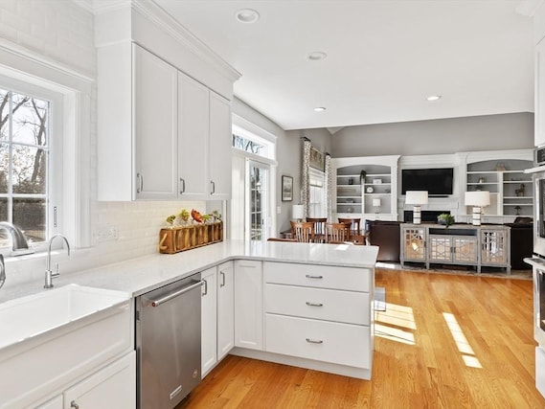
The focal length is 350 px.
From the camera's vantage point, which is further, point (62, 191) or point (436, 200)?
point (436, 200)

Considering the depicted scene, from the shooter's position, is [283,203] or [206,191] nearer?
[206,191]

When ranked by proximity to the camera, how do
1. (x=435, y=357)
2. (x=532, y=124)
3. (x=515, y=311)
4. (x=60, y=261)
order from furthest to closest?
(x=532, y=124)
(x=515, y=311)
(x=435, y=357)
(x=60, y=261)

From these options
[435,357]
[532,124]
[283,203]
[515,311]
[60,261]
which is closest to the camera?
[60,261]

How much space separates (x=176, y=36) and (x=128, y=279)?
172 centimetres

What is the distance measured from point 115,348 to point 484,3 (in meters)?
3.08

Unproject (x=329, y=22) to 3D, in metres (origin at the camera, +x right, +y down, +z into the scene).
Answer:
(0.43, -1.37, 2.65)

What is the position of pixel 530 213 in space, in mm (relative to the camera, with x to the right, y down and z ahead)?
(6143, 206, 8612)

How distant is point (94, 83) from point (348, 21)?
186 cm

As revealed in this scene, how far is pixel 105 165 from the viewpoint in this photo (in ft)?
7.32

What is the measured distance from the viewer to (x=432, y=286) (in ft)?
17.0

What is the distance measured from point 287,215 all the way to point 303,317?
412 cm

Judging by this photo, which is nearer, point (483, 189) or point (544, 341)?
point (544, 341)

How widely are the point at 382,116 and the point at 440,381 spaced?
159 inches

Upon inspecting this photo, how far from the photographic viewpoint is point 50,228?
2.09 meters

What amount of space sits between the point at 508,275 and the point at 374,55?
4.70 metres

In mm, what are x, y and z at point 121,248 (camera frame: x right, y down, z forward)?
(-1087, 316, 2477)

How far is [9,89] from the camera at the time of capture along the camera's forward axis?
184cm

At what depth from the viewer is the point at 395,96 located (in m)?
4.53

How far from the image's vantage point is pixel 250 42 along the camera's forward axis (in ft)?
9.66

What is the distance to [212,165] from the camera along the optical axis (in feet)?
9.87

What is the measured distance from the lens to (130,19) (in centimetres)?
213

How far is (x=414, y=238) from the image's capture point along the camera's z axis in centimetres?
649
